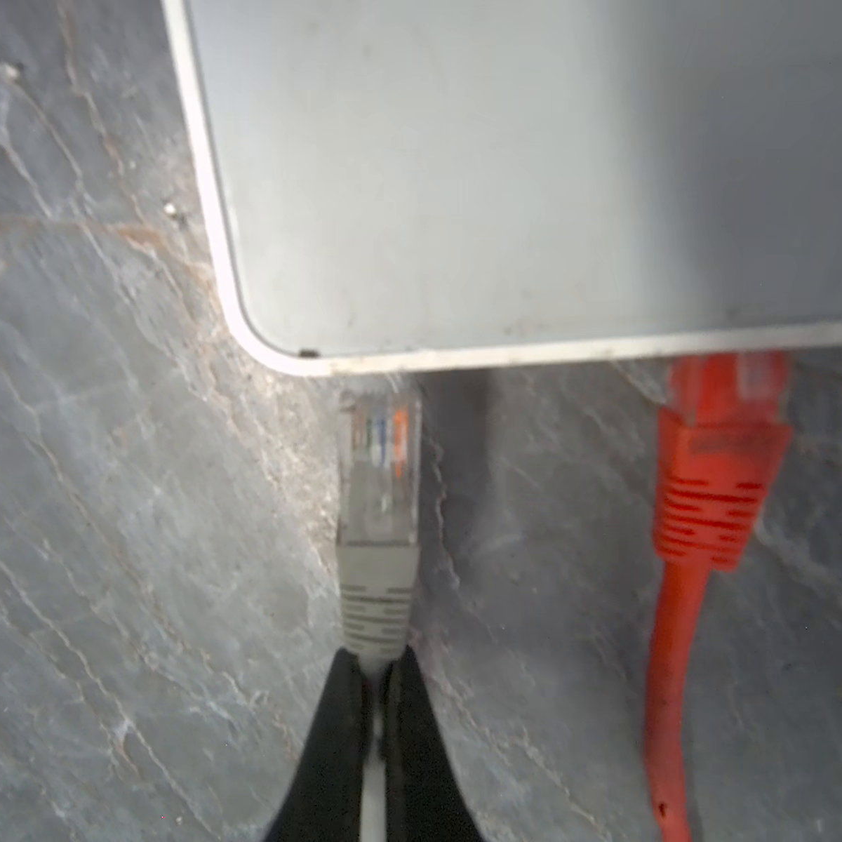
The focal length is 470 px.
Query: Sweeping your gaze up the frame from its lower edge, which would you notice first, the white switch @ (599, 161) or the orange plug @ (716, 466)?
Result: The orange plug
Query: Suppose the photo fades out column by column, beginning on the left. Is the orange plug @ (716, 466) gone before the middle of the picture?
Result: No
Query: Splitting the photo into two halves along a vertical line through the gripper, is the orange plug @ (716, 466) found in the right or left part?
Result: Right
